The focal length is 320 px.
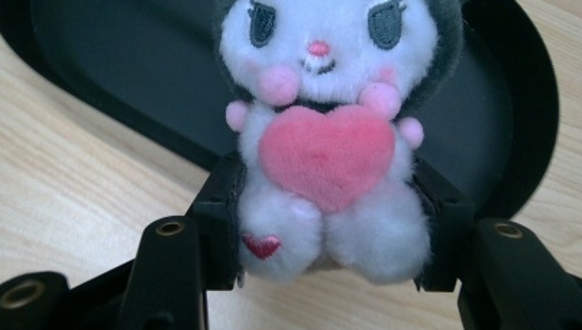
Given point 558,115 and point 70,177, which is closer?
point 558,115

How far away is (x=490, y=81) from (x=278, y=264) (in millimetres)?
172

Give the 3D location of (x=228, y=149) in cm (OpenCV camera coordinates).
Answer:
(-3.4, -0.8, 17.1)

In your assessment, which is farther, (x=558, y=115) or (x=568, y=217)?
(x=568, y=217)

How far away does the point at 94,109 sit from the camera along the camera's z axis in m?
0.174

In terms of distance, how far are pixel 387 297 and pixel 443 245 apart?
102 mm

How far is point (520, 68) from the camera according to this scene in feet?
0.553

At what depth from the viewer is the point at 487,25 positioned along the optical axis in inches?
6.87

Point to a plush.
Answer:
(327, 135)

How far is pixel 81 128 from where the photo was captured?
0.172 m

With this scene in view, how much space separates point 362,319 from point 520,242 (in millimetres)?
117

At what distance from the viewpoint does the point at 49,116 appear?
0.173m

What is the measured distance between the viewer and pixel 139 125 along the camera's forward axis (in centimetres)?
16.9

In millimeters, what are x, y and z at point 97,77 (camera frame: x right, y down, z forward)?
(-108, -49, 175)

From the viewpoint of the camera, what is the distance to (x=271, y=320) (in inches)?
6.32

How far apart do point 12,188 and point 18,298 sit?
15.2 centimetres

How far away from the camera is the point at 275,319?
161mm
